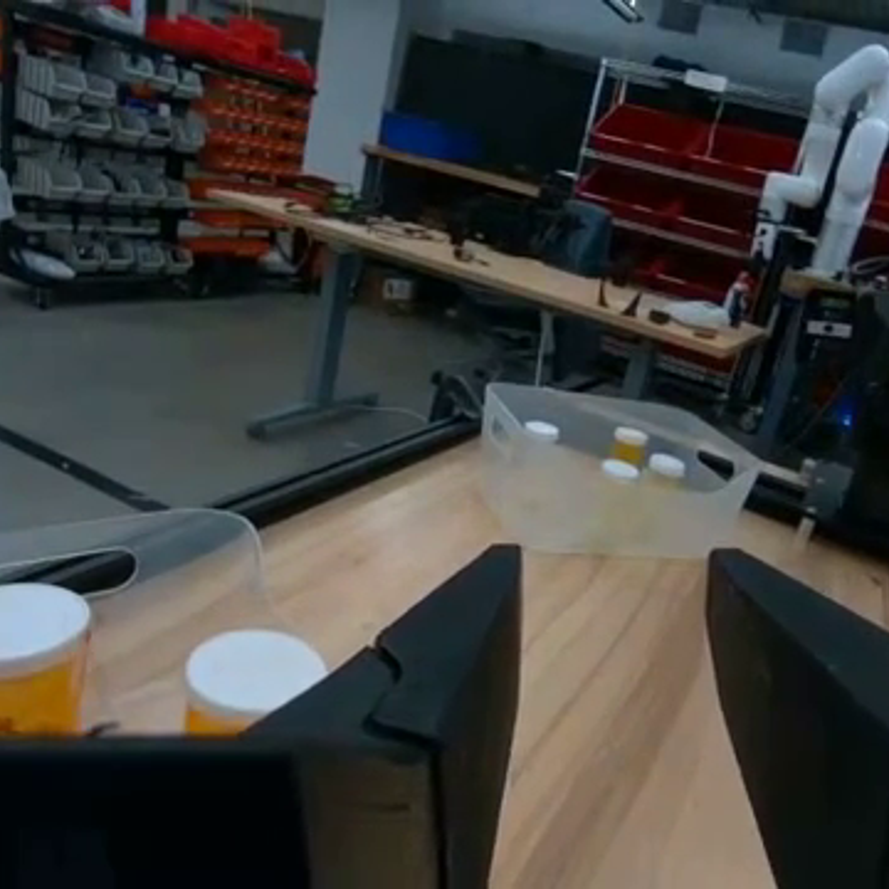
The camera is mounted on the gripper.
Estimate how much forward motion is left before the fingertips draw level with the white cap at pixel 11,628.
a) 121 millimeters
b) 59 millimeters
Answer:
a
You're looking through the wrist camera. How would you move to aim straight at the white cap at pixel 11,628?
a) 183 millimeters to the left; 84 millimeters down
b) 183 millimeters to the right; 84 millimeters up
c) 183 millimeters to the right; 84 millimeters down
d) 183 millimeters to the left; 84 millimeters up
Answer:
a
